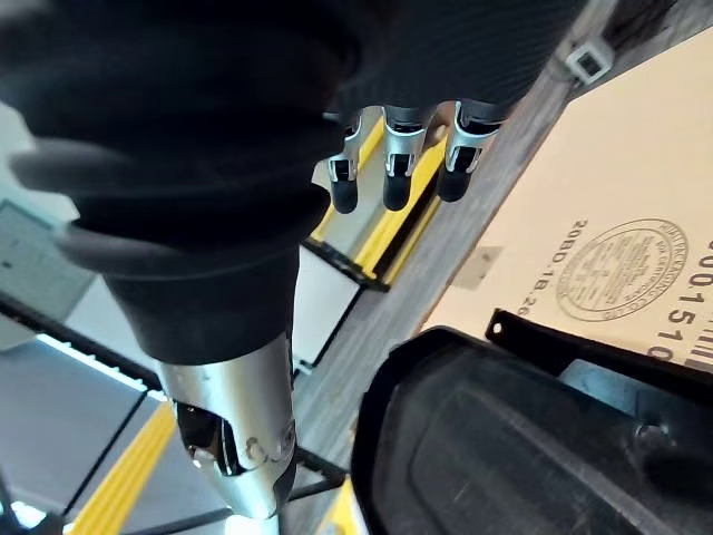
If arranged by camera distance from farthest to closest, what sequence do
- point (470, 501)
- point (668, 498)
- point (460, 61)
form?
point (470, 501), point (668, 498), point (460, 61)

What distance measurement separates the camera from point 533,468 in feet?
0.64

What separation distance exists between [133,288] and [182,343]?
15mm

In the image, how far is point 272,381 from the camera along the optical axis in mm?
85

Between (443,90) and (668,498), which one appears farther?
(668,498)

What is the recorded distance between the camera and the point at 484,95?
0.254 feet

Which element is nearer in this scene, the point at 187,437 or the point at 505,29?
the point at 505,29

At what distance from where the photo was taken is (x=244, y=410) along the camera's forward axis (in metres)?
0.08

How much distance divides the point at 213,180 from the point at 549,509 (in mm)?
226

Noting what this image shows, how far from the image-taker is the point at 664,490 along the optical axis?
145 millimetres

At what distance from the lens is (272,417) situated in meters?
0.09

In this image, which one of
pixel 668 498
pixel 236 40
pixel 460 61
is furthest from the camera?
pixel 668 498

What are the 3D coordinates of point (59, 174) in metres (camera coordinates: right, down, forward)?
(-0.044, -0.016, 0.051)

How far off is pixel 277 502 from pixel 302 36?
0.12 m

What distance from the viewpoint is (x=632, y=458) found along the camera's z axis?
161 mm

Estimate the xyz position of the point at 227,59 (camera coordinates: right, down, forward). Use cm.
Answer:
(-1.6, -2.9, 4.5)

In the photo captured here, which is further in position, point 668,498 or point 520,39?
point 668,498

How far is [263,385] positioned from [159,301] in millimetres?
33

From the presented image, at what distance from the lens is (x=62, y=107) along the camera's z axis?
0.05 meters

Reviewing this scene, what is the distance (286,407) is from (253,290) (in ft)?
0.14

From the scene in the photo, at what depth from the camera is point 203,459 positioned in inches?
3.38

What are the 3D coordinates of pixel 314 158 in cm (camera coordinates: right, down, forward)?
(-0.6, -2.2, 6.1)
